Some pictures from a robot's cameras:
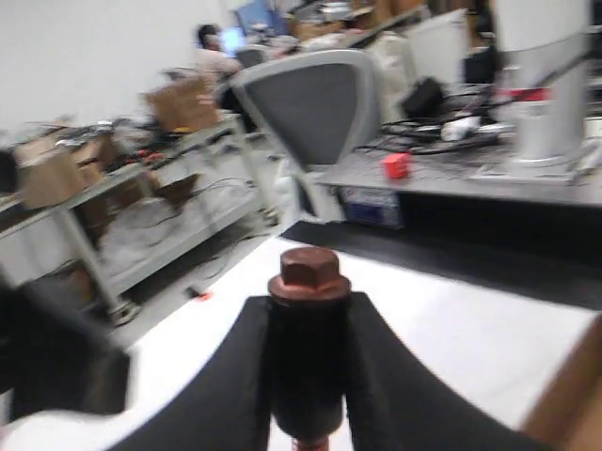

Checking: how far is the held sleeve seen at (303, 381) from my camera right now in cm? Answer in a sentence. Relative to the camera, the held sleeve seen at (303, 381) sits at a depth of 11.1 centimeters.
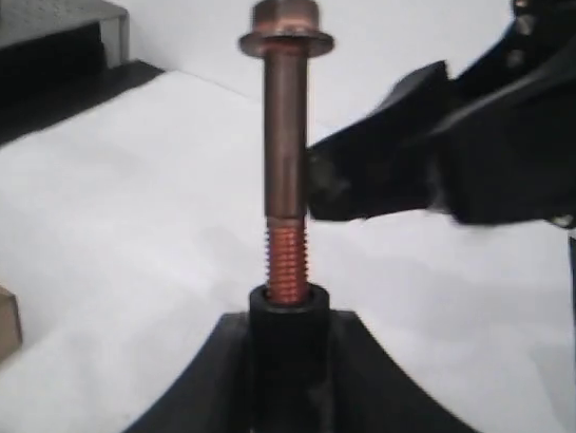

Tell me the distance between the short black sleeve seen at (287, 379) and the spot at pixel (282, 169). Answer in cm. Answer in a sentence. Between the short black sleeve seen at (287, 379) and the spot at pixel (282, 169), the distance is 4.2 centimeters.
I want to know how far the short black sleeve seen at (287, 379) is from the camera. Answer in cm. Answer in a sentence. The depth of the short black sleeve seen at (287, 379) is 10.6 centimeters.
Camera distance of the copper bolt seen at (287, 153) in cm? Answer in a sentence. The camera sees the copper bolt seen at (287, 153) at a depth of 10.2 centimeters.
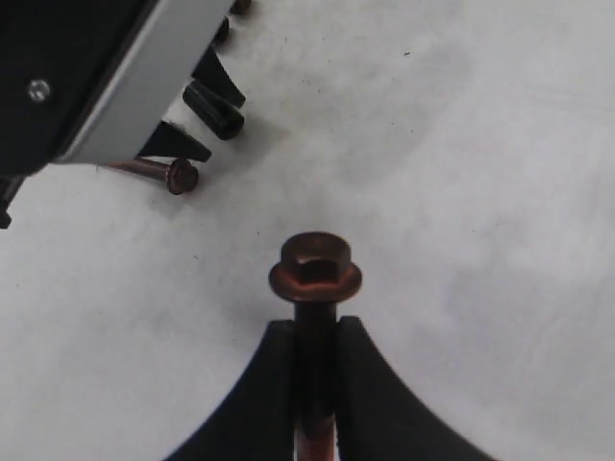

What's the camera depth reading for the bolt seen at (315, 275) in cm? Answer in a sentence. The picture puts the bolt seen at (315, 275) at a depth of 9.6 centimeters.
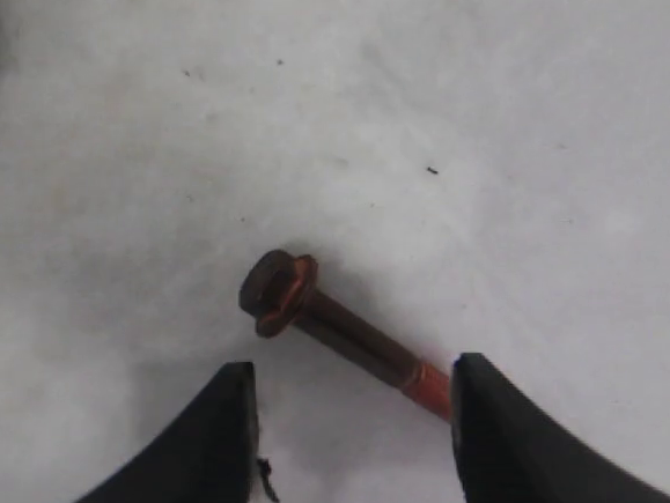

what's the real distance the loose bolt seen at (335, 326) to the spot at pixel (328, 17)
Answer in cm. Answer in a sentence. The Euclidean distance from the loose bolt seen at (335, 326) to the spot at pixel (328, 17) measures 7.5 centimeters.
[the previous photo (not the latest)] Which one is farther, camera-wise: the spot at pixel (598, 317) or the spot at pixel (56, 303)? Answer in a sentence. Looking at the spot at pixel (598, 317) and the spot at pixel (56, 303), the one further back is the spot at pixel (56, 303).
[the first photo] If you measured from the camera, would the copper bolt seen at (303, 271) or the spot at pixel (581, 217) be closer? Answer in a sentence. Of the copper bolt seen at (303, 271) and the spot at pixel (581, 217), nearest the camera position is the copper bolt seen at (303, 271).
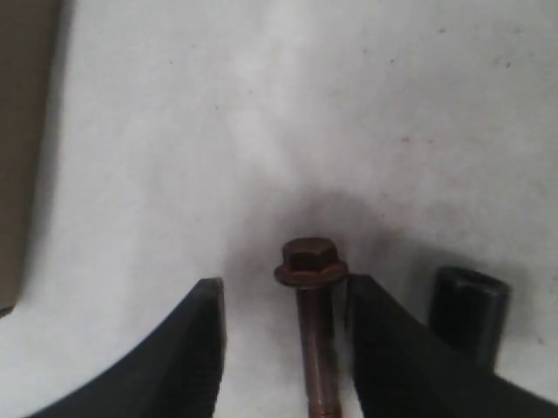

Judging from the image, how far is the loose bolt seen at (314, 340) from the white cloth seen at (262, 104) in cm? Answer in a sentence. The 3D distance between the loose bolt seen at (314, 340) and the white cloth seen at (262, 104) comes to 6.9 centimeters.
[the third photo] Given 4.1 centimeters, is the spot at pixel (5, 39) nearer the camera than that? No
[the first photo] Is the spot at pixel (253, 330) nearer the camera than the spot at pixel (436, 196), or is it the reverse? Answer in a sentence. Of the spot at pixel (253, 330) and the spot at pixel (436, 196), nearest the camera position is the spot at pixel (253, 330).
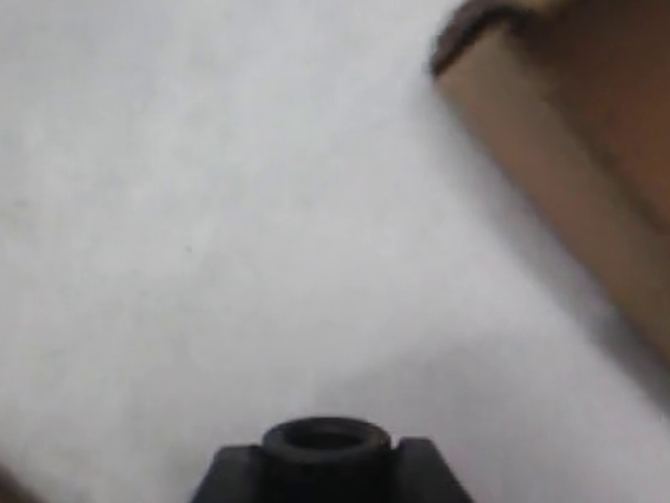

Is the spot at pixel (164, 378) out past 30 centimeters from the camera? No
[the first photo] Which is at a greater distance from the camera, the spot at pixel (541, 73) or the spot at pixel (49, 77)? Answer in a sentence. Comparing how far the spot at pixel (541, 73) and the spot at pixel (49, 77) are from the camera, the farther is the spot at pixel (49, 77).
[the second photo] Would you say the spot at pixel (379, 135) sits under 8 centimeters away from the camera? No
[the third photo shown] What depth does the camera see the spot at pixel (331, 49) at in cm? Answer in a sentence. The range from the camera to the spot at pixel (331, 49) is 27.5 centimeters.
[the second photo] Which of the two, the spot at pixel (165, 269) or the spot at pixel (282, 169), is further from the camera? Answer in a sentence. Checking the spot at pixel (165, 269) against the spot at pixel (282, 169), the farther from the camera turns out to be the spot at pixel (165, 269).
